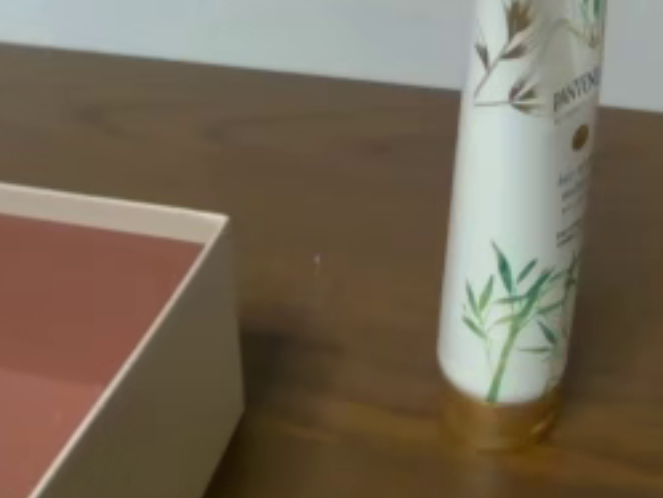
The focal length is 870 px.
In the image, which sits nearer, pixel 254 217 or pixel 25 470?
pixel 25 470

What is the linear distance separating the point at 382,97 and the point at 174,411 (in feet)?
1.236

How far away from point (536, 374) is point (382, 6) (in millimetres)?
355

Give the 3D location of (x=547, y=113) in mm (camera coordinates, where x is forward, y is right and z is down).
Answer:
(257, 66, -41)

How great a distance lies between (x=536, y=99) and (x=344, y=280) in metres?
0.191

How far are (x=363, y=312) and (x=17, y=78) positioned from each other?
376mm

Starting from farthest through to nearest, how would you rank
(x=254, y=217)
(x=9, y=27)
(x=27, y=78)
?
(x=9, y=27), (x=27, y=78), (x=254, y=217)

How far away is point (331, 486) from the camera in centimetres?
32.1

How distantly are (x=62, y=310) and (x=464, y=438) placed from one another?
162mm

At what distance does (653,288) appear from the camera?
0.415 m

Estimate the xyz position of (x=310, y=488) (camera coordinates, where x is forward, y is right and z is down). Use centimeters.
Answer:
(32.0, -0.7, 8.6)

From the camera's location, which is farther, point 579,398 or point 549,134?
point 579,398

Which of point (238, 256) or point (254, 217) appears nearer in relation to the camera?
point (238, 256)

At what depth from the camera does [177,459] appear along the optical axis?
284mm

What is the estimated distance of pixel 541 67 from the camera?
249 mm

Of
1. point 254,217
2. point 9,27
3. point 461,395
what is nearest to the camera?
point 461,395

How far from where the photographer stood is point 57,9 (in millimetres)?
672

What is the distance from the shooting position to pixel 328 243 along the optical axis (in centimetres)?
45.4

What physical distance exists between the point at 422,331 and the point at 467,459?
0.077 meters

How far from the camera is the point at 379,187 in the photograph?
50.2 centimetres

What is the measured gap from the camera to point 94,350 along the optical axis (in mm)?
349

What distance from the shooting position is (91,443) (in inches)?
8.74

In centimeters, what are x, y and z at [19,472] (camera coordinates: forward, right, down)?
(32.7, -11.3, 8.1)
